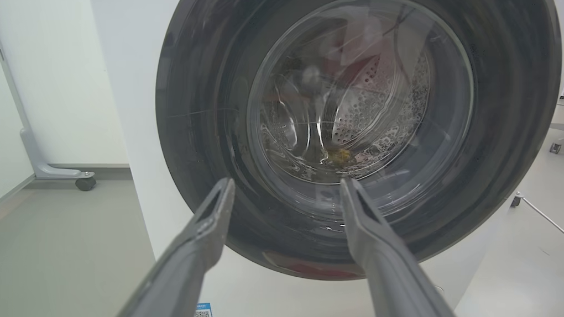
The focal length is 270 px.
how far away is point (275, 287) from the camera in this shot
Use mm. 458 mm
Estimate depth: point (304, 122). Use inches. 14.7 in
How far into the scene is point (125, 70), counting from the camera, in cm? 29.3 cm
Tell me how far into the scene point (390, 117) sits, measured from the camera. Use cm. 38.3 cm
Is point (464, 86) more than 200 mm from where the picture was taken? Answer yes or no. yes
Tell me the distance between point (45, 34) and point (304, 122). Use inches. 36.3 in
